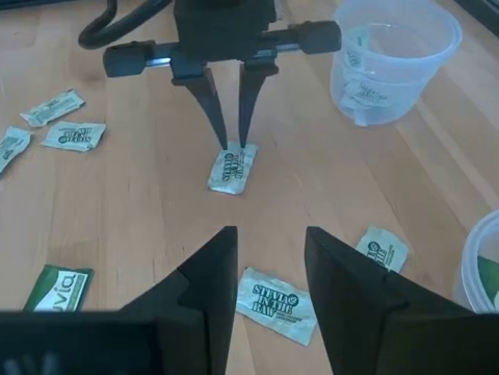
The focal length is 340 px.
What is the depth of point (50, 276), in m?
0.25
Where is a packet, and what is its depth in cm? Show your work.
Pixel: (233, 166)
Opposite edges: (215, 161), (249, 172)
Apparent size = sqrt((249 - 215)**2 + (172 - 161)**2) = 36 px
Real size ~ 3.4 cm
Depth = focal length * real size / apparent size = 340 * 3.4 / 36 = 32.1 cm
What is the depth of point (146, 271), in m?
0.26
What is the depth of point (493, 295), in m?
0.23
